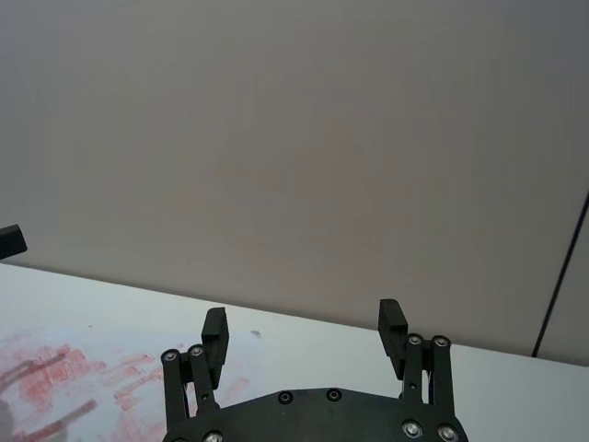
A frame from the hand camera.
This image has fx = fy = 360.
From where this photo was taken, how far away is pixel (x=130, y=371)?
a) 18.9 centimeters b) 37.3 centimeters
b)
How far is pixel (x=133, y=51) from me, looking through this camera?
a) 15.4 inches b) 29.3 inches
a)
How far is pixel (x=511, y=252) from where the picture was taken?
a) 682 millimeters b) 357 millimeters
b)
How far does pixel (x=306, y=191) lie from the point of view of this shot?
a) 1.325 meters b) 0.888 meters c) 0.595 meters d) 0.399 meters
d)
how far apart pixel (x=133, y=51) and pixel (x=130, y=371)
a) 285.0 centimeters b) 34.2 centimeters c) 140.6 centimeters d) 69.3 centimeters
b)
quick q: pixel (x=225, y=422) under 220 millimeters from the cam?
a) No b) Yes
b)
